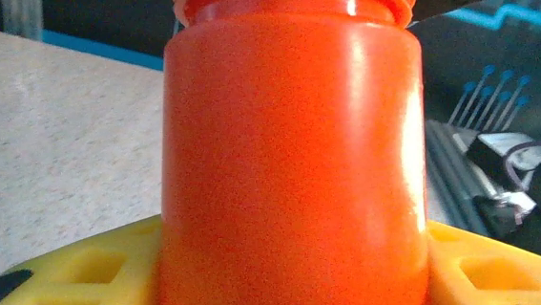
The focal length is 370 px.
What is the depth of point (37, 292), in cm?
5.3
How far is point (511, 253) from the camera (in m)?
0.07
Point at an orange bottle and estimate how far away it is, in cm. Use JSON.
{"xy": [294, 204], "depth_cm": 5.2}
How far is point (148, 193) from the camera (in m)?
0.38
